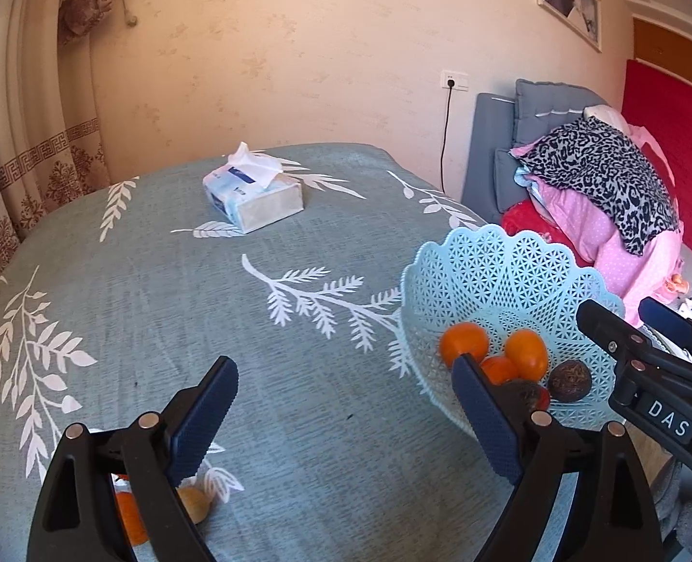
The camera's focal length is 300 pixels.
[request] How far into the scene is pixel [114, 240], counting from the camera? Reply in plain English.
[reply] Close to 32.4 cm.
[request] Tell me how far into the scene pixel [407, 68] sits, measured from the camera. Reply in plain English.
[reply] Approximately 102.8 cm.
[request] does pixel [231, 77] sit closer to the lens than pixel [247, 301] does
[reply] no
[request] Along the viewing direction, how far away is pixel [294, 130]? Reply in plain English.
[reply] Approximately 104.2 cm.
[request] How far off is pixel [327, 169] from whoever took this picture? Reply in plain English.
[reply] About 48.5 cm from the camera.
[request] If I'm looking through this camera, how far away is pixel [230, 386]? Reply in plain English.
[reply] I'd estimate 10.2 cm.
